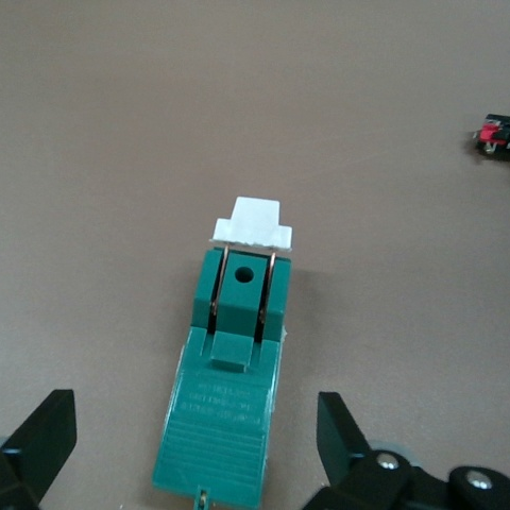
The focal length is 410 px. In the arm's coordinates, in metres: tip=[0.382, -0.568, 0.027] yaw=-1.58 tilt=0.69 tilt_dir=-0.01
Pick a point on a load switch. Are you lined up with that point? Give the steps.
Load switch: at (228, 367)
Going straight down, the gripper lands at: (197, 419)
Error right in the picture ≈ 0.014 m
Error up in the picture ≈ 0.021 m
Picture right, in the arm's axes = (cos(yaw), sin(yaw)) = (cos(-1.58), sin(-1.58)) = (-0.009, -1.000)
Picture up, in the arm's axes = (-sin(yaw), cos(yaw)) = (1.000, -0.009)
Move = error right × picture right + error up × picture up = 0.014 × (-0.009, -1.000) + 0.021 × (1.000, -0.009) = (0.021, -0.014) m
Goal = tip + move = (0.382, -0.568) + (0.021, -0.014) = (0.403, -0.582) m
Length of the move = √(0.021² + (-0.014)²) = 0.025 m
Lined up (within 0.02 m)? 0.025 ≥ 0.02, so no
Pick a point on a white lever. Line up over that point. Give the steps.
White lever: at (253, 225)
Going straight down, the gripper lands at: (197, 419)
Error right in the picture ≈ 0.027 m
Error up in the picture ≈ 0.085 m
Picture right, in the arm's axes = (cos(yaw), sin(yaw)) = (cos(-1.58), sin(-1.58)) = (-0.009, -1.000)
Picture up, in the arm's axes = (-sin(yaw), cos(yaw)) = (1.000, -0.009)
Move = error right × picture right + error up × picture up = 0.027 × (-0.009, -1.000) + 0.085 × (1.000, -0.009) = (0.085, -0.028) m
Goal = tip + move = (0.382, -0.568) + (0.085, -0.028) = (0.467, -0.596) m
Length of the move = √(0.085² + (-0.028)²) = 0.089 m
Lined up before the move (within 0.02 m)? 0.089 ≥ 0.02, so no
